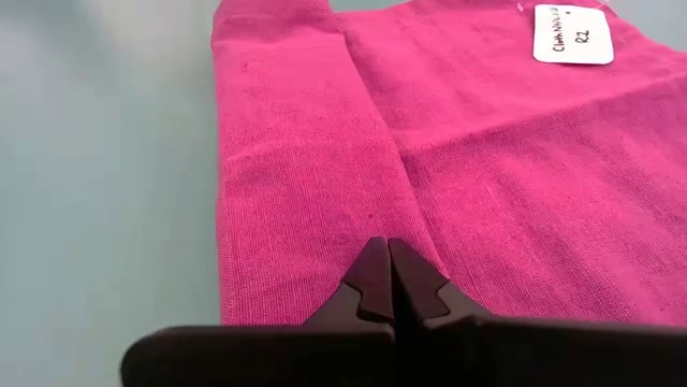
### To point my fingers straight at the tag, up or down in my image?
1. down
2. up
2.

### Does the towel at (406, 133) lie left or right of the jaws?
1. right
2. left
1.

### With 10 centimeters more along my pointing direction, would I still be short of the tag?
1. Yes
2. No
1.

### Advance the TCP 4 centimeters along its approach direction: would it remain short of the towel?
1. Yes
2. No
1.

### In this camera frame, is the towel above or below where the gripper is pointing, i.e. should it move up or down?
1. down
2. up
2.

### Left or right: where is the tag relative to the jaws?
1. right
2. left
1.

